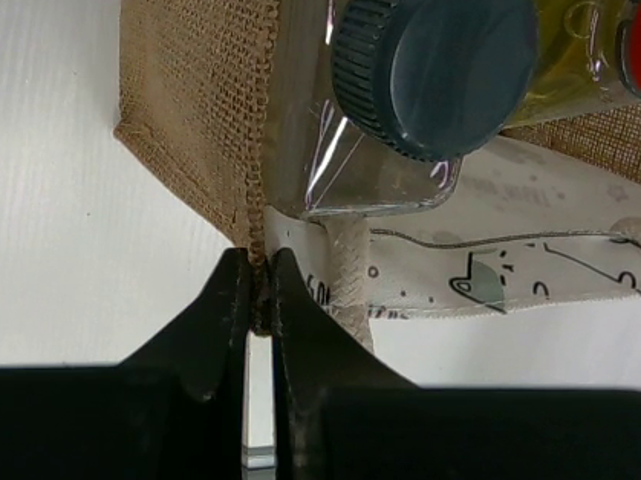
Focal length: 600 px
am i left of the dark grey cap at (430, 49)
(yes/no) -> Yes
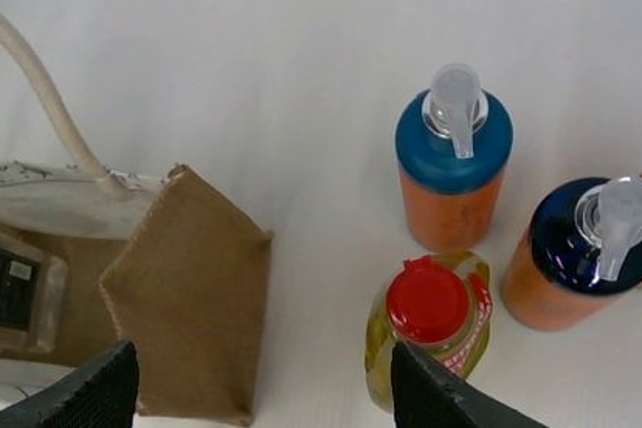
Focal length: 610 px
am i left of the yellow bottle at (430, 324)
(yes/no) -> Yes
